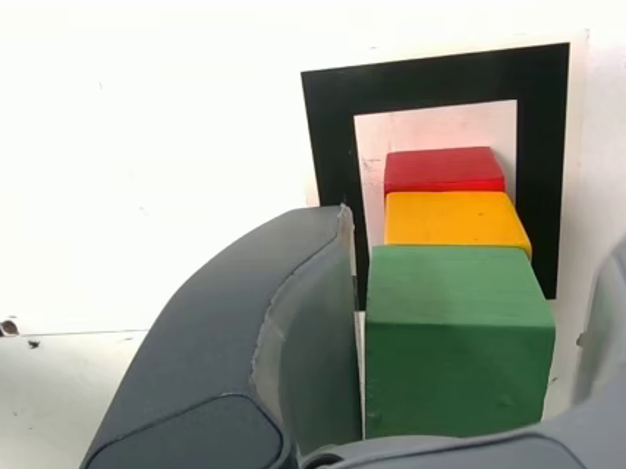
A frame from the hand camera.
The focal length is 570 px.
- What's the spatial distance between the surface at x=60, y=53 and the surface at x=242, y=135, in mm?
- 75 millimeters.
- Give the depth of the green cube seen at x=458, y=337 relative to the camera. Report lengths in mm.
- 121 millimeters.
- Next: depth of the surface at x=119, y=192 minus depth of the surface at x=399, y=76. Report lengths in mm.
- 35 millimeters.
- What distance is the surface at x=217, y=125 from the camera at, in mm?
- 230 millimeters.
